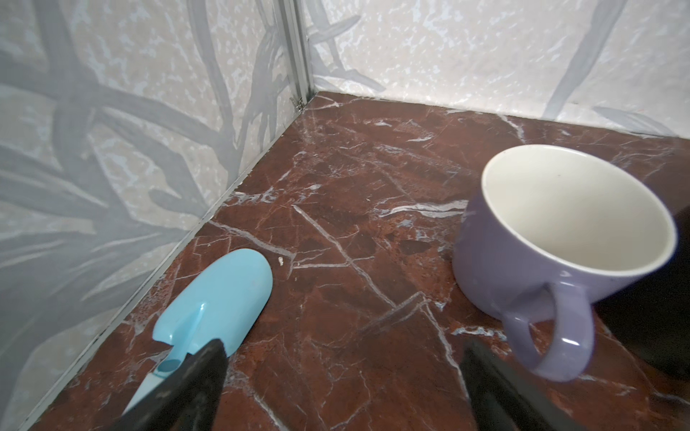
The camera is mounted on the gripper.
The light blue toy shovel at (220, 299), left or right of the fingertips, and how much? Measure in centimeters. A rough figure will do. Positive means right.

-9

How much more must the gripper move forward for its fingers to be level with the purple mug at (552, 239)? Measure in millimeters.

93

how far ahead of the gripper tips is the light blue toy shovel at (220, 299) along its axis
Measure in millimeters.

78

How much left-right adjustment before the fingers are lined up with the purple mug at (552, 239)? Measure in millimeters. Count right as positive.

+160

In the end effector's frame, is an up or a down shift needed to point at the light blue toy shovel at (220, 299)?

down

